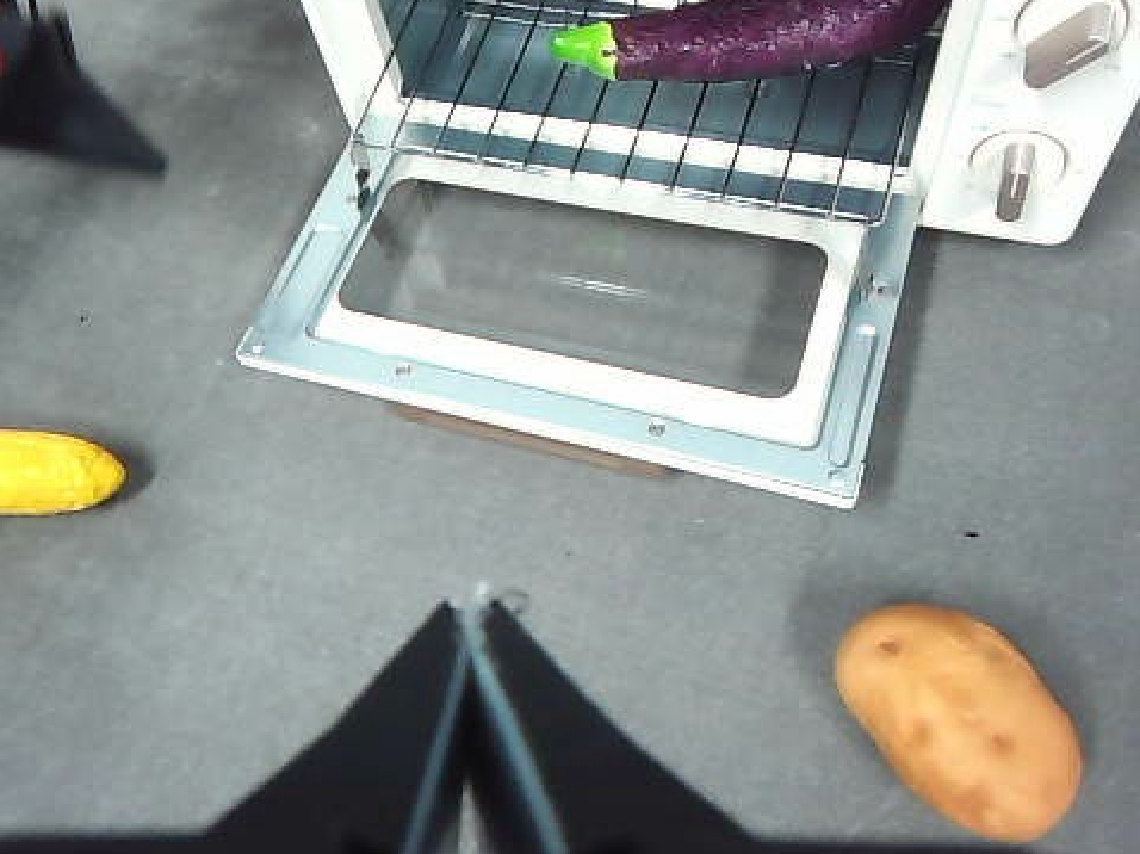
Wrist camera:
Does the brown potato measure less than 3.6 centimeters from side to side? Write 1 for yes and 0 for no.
0
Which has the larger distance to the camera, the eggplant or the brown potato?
The eggplant
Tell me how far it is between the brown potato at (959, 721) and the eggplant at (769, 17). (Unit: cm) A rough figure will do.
Approx. 30 centimeters
